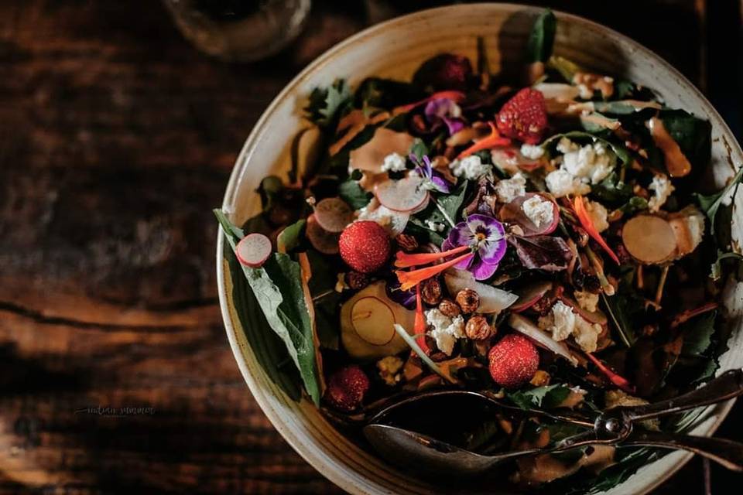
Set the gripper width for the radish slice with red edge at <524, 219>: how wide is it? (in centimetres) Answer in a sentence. Measured across, the radish slice with red edge at <524, 219> comes to 3.0 centimeters.
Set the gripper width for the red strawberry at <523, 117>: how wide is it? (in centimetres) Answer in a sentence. Measured across, the red strawberry at <523, 117> comes to 2.5 centimeters.
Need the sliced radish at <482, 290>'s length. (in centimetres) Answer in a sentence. Judging from the image, the sliced radish at <482, 290> is about 3.6 centimeters long.
